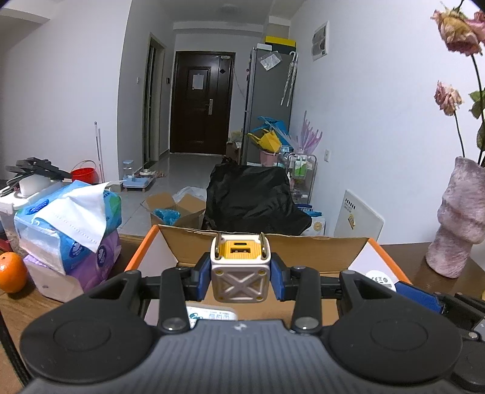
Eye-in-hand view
[request] Suppose a lens blur is added that grows stronger with distance from the camera. Which of the white packet at (212, 313) or the cube-shaped plug charger would be less blurred?
[reply] the cube-shaped plug charger
[request] If the only one of the cube-shaped plug charger and the white packet at (212, 313) left unmoved is the one nearest the lens, is the cube-shaped plug charger left unmoved?
[reply] yes
